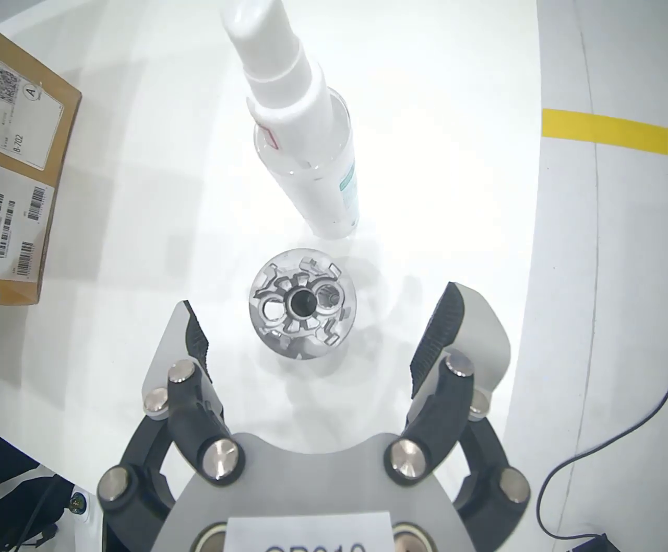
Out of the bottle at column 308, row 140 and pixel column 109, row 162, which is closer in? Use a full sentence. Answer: Between the bottle at column 308, row 140 and pixel column 109, row 162, the one that comes first in depth is the bottle at column 308, row 140.
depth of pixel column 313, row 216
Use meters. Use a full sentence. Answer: Pixel column 313, row 216 is at a depth of 0.143m.
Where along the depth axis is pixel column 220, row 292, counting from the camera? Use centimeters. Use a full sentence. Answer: The range from the camera to pixel column 220, row 292 is 20.4cm.
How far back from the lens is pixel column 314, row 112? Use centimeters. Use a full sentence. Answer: Along the camera's viewing axis, pixel column 314, row 112 is 7.6cm out.
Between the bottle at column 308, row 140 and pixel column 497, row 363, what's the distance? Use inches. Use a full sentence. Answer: As the crow flies, the bottle at column 308, row 140 to pixel column 497, row 363 is 3.8in.
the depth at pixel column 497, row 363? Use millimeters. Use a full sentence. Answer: The z-distance from the camera to pixel column 497, row 363 is 79mm.
